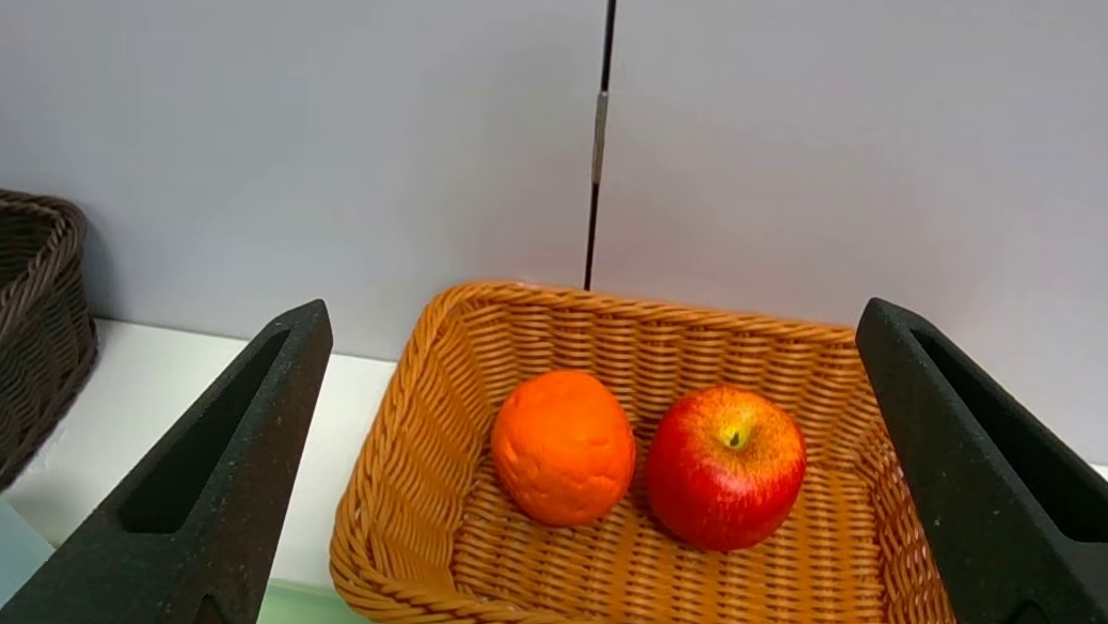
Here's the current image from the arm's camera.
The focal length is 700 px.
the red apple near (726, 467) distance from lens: 32.0 cm
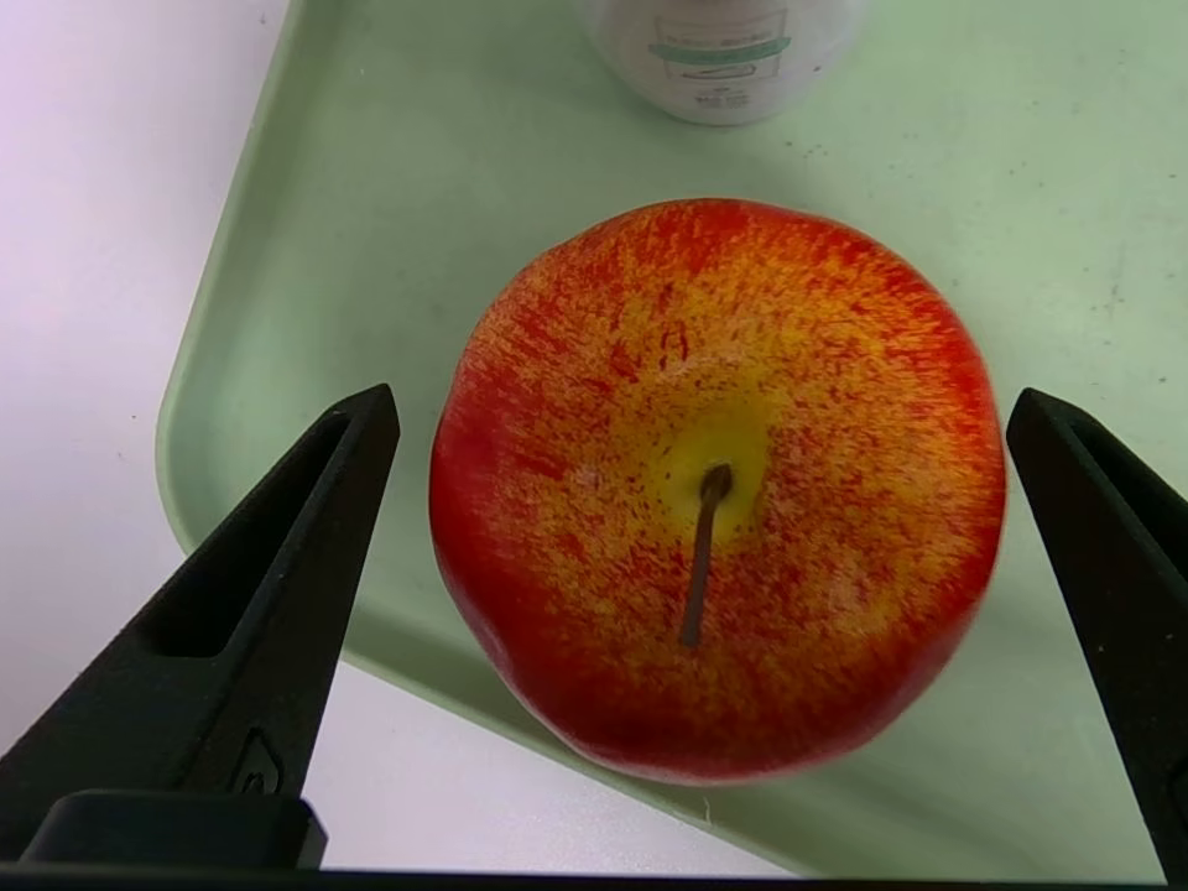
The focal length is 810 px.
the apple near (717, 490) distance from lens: 9.3 cm
